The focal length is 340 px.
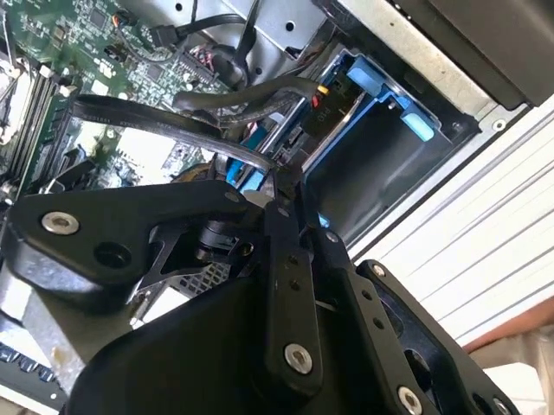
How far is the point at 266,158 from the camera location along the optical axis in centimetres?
15.5

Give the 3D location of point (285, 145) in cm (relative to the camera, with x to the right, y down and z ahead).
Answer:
(0.5, -3.2, 17.7)

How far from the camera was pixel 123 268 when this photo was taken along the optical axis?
6.7cm

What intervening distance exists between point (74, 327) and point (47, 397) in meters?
0.348

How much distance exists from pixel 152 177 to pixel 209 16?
0.525 ft

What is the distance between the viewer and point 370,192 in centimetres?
21.2

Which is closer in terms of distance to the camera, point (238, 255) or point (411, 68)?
point (238, 255)

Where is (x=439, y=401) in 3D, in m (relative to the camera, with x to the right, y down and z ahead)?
(0.040, 0.048, 0.084)

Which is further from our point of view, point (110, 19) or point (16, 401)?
point (16, 401)

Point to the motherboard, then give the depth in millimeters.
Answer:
(135,156), 330 millimeters

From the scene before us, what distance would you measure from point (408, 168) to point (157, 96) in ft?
0.745

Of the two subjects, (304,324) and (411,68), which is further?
(411,68)

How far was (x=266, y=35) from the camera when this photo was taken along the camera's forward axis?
0.200m

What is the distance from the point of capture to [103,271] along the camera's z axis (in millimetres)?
64

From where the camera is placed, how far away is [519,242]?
0.350m

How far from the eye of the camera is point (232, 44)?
0.285 meters

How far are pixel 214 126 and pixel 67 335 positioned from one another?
113 millimetres

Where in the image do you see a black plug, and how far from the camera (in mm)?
(327, 109), 153 mm

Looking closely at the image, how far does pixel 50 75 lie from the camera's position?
11.56 inches
